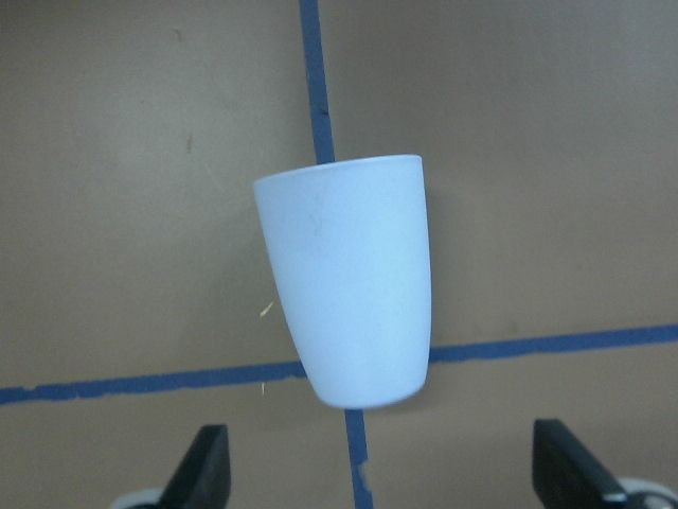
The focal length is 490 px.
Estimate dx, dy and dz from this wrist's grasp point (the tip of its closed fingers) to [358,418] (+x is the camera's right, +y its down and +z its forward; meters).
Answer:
(-0.002, 0.032, 0.111)

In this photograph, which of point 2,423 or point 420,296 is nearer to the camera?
point 420,296

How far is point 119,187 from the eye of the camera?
27.2cm

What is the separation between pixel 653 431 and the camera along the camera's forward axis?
0.890 ft

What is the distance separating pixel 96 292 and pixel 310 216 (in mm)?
144

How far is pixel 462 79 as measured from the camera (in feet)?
0.893

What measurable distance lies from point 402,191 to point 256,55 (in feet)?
0.421

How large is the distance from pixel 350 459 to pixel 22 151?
24.9cm

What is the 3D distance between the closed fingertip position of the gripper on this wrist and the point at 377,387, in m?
0.059

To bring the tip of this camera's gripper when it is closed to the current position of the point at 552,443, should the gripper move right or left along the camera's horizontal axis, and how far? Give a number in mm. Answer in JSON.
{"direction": "right", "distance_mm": 45}

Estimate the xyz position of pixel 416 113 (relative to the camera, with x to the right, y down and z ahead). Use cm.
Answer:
(4.2, -7.9, 27.2)

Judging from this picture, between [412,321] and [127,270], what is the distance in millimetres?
160

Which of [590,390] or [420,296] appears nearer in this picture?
[420,296]

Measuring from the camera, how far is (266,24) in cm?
27.2

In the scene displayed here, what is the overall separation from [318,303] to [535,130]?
159mm

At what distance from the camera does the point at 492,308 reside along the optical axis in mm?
272

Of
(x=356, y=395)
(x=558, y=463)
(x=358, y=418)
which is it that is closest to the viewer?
(x=558, y=463)

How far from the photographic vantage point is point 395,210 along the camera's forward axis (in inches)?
8.09

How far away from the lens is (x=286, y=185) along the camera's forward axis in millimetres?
204

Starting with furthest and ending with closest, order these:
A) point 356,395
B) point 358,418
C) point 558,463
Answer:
point 358,418 > point 356,395 > point 558,463

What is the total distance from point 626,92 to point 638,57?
0.068ft

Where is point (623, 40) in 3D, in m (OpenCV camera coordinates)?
(0.158, -0.120, 0.273)

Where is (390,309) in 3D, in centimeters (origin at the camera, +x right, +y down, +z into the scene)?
(2.1, 2.3, 21.2)

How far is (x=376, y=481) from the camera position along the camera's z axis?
0.890 feet

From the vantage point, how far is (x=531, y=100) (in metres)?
0.272

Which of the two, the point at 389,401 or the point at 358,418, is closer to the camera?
the point at 389,401

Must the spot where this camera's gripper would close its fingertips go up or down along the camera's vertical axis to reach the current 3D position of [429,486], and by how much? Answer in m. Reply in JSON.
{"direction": "down", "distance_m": 0.069}
